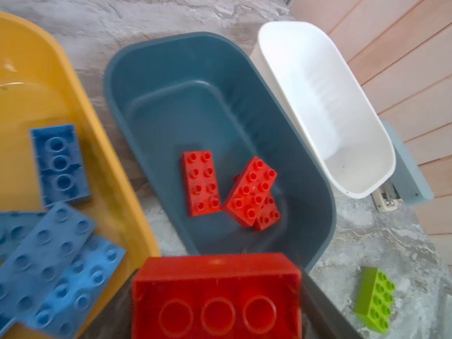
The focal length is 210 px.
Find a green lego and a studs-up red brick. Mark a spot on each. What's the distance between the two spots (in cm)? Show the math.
Green lego: pixel (374, 299), depth ~ 26.1 cm
Studs-up red brick: pixel (203, 202), depth ~ 20.9 cm
Gap in the image plane ~ 24.6 cm
Depth gap = 26.1 - 20.9 = 5.2 cm
Total distance = sqrt(gap in the image plane**2 + depth gap**2) = sqrt(24.6**2 + 5.2**2) = 25.1 cm
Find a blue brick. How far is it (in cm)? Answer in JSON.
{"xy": [57, 151], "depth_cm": 17.5}
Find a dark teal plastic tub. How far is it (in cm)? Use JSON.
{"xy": [189, 96], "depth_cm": 26.9}
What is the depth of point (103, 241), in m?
0.17
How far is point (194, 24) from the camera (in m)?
0.32
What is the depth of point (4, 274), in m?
0.12
